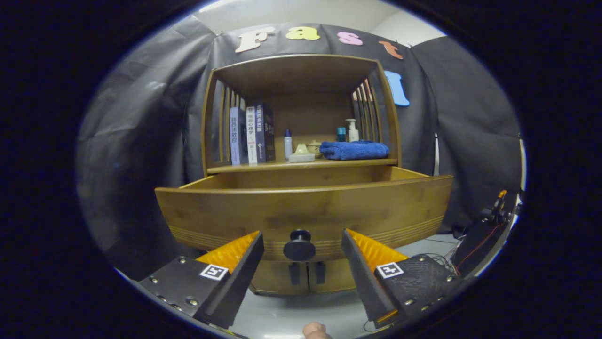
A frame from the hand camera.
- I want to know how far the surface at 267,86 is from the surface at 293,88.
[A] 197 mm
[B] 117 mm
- [B] 117 mm
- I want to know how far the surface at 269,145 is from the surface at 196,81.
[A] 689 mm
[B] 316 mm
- [A] 689 mm
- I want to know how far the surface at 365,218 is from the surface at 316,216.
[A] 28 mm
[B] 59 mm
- [B] 59 mm
